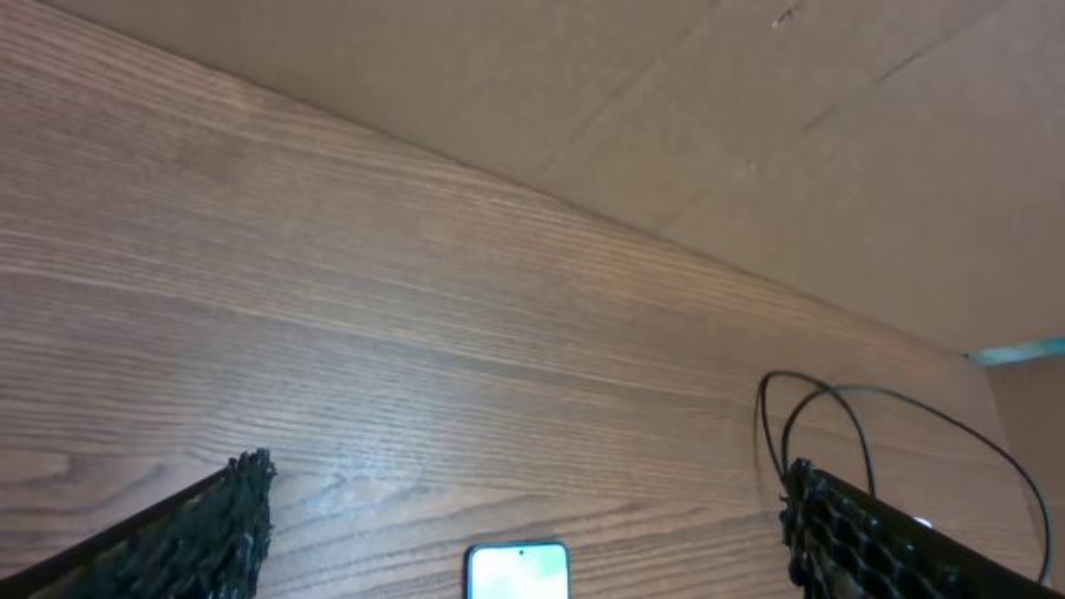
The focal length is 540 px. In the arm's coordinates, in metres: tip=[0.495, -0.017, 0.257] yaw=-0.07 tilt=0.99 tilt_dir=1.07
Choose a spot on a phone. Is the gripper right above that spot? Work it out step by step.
Phone: pixel (516, 571)
Where the gripper would land: (280, 518)
Gap right in the image ≈ 0.147 m
Gap up in the image ≈ -0.030 m
Image right, in the arm's axes = (cos(yaw), sin(yaw)) = (cos(-0.07), sin(-0.07)) = (0.998, -0.070)
Image up, in the arm's axes = (-sin(yaw), cos(yaw)) = (0.070, 0.998)
Move = gap right × image right + gap up × image up = 0.147 × (0.998, -0.070) + (-0.030) × (0.070, 0.998) = (0.145, -0.040) m
New position = tip + move = (0.495, -0.017) + (0.145, -0.040) = (0.640, -0.057) m
Distance to move = √(0.145² + (-0.040)²) = 0.150 m
Lined up (within 0.02 m)? 0.150 ≥ 0.02, so no
